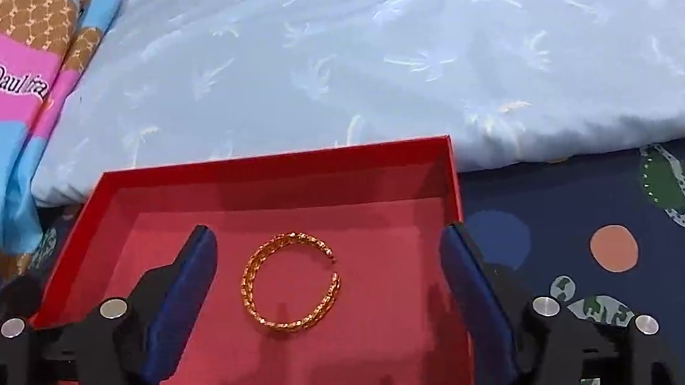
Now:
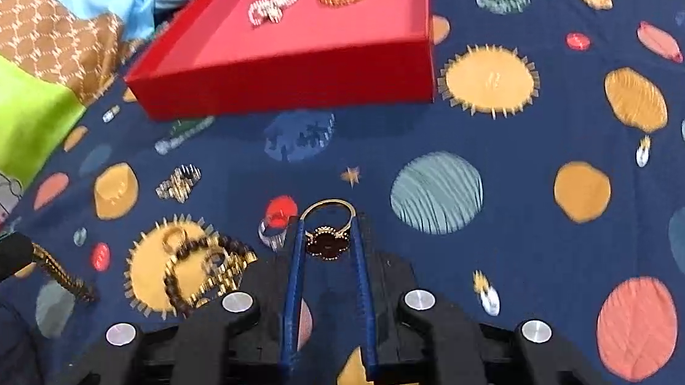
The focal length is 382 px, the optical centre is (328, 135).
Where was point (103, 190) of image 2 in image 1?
out of view
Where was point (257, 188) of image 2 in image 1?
out of view
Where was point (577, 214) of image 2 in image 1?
out of view
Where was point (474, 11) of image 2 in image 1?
out of view
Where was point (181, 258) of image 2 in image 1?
out of view
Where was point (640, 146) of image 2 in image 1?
out of view
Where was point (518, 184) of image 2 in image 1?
out of view
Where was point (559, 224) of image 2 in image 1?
out of view
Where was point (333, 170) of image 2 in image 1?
out of view
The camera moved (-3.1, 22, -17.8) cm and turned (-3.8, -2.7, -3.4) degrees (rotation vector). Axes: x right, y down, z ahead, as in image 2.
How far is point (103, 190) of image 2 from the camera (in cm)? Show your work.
In image 1: out of view, so can't triangulate
Depth ~ 26.9 cm
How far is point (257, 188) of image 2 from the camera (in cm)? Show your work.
In image 1: out of view, so can't triangulate
Depth ~ 23.1 cm
